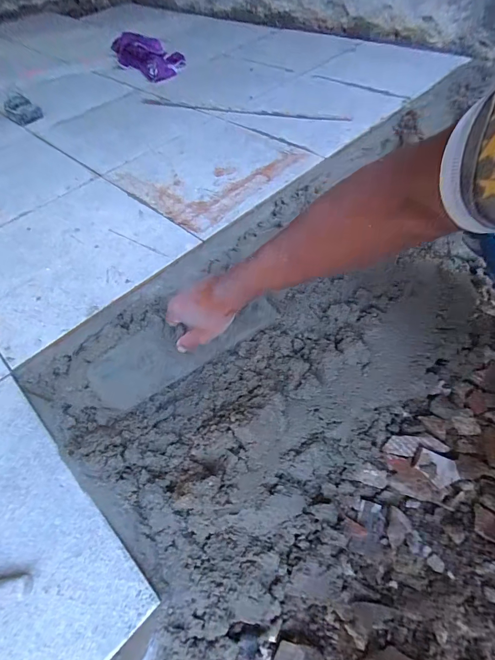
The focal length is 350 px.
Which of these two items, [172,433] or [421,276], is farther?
[421,276]

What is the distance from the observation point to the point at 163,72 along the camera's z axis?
4.204ft

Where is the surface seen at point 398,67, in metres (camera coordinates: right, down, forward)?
(0.488, -0.852, 1.129)

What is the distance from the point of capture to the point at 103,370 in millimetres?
519

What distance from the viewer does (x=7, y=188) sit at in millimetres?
891

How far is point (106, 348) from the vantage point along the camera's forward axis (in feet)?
1.734

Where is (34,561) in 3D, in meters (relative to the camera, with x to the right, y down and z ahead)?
(-0.239, 0.259, 0.389)

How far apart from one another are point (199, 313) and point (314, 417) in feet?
0.699

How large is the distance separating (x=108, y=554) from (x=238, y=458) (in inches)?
6.93

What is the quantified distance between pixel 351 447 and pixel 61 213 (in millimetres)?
779

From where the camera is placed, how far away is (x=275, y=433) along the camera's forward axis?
0.466 meters

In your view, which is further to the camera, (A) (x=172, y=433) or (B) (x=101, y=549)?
(A) (x=172, y=433)

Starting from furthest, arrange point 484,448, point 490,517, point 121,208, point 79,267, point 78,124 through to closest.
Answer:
point 78,124 > point 121,208 > point 79,267 > point 484,448 > point 490,517

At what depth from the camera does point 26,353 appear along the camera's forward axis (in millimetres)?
565

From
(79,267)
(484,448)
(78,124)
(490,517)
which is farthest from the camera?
(78,124)

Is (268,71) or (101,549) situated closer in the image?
(101,549)

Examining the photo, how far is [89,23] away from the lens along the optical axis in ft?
6.227

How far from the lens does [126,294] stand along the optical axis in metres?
0.630

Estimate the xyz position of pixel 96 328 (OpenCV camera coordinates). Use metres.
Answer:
(-0.259, -0.003, 0.600)

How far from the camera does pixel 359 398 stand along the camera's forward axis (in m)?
0.492

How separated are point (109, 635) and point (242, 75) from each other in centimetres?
144.8

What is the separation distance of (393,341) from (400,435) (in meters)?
0.139

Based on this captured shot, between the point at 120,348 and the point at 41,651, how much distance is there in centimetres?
34.3
